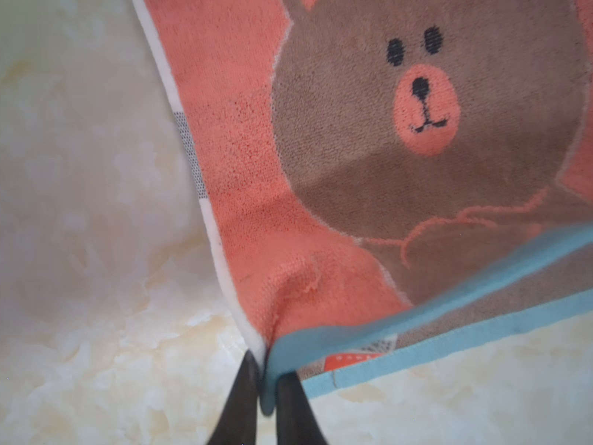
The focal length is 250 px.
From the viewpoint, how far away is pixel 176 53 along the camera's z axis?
12.7 centimetres

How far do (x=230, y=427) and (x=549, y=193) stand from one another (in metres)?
0.178

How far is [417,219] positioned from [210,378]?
0.153m

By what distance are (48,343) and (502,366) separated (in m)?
0.289

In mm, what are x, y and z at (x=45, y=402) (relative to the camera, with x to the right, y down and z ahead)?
(-169, 113, 147)

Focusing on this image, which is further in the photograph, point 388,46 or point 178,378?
point 178,378

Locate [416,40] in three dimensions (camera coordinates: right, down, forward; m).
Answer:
(0.058, -0.084, 0.132)

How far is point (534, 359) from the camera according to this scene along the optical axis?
173mm

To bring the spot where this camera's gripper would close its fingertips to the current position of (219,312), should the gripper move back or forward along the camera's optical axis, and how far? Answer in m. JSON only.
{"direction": "forward", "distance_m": 0.057}

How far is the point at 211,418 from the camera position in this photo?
0.159m

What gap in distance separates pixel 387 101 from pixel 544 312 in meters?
0.148

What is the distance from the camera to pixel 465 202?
142mm

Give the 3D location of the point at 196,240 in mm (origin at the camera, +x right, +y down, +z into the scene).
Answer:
(-61, 10, 143)

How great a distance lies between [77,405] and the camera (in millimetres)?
149

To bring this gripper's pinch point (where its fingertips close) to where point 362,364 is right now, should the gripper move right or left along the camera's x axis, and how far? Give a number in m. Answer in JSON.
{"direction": "right", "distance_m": 0.053}

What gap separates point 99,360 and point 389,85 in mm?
230

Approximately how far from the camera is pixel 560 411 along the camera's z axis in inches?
7.06

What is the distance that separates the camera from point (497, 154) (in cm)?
14.1

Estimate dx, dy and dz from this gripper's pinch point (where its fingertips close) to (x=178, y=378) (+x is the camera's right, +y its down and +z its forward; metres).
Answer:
(-0.064, 0.044, 0.060)

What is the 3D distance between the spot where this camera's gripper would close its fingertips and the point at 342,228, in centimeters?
7.6

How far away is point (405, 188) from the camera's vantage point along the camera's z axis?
0.455ft

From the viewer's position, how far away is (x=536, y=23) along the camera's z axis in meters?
0.136

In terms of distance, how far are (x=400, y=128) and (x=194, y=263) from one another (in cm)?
13.4

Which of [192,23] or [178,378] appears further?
[178,378]
